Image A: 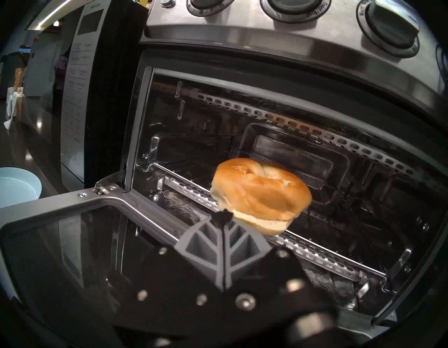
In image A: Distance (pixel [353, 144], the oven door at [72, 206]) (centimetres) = 30.2
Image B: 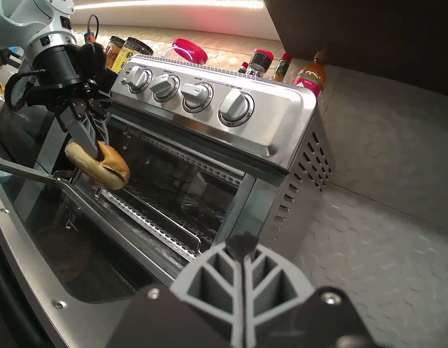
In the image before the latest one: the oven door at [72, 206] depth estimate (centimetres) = 15.6
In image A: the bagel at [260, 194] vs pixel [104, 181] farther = pixel [104, 181]
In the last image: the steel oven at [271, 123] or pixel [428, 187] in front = steel oven at [271, 123]
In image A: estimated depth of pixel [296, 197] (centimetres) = 13.3
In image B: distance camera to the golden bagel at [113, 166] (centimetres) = 35.6
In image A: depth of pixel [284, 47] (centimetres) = 10.4
